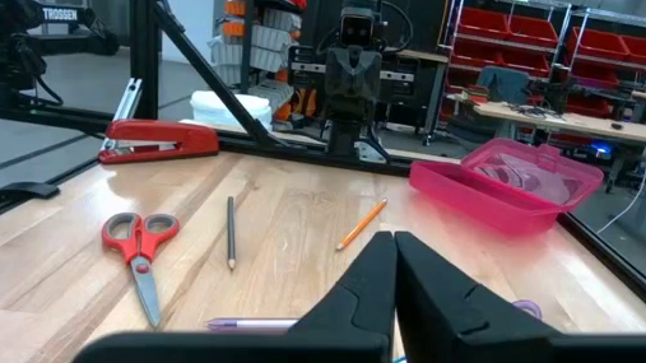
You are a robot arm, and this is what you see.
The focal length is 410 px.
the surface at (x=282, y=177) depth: 676 mm.
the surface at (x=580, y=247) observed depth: 563 mm.
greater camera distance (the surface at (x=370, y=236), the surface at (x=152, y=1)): The surface at (x=152, y=1).
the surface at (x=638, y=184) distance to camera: 3692 mm.
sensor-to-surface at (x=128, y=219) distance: 476 mm.
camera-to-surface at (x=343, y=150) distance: 758 mm.
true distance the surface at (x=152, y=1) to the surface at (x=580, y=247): 758 mm.
